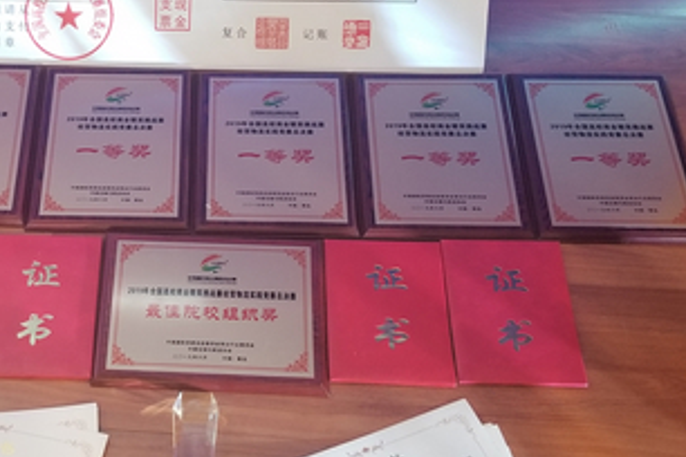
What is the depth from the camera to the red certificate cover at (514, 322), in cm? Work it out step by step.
Edges: (514, 240), (514, 386)
Actual size across the line of sight ≈ 19.7 cm
Size in the image = 386 − 240 = 146 px
Focal length ≈ 1080 px
Distance = focal length × actual size / size in the image = 1080 × 19.7 / 146 = 145.7 cm
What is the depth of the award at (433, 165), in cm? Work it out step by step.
Edges: (362, 166), (517, 166)
Actual size across the line of sight ≈ 22.9 cm
Size in the image = 517 − 362 = 155 px
Distance = focal length × actual size / size in the image = 1080 × 22.9 / 155 = 159.6 cm
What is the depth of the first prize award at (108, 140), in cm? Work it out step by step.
Edges: (97, 69), (97, 230)
Actual size across the line of sight ≈ 24.1 cm
Size in the image = 230 − 69 = 161 px
Distance = focal length × actual size / size in the image = 1080 × 24.1 / 161 = 161.7 cm
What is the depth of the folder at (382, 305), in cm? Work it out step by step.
Edges: (390, 241), (390, 384)
Actual size across the line of sight ≈ 19.3 cm
Size in the image = 384 − 241 = 143 px
Distance = focal length × actual size / size in the image = 1080 × 19.3 / 143 = 145.8 cm
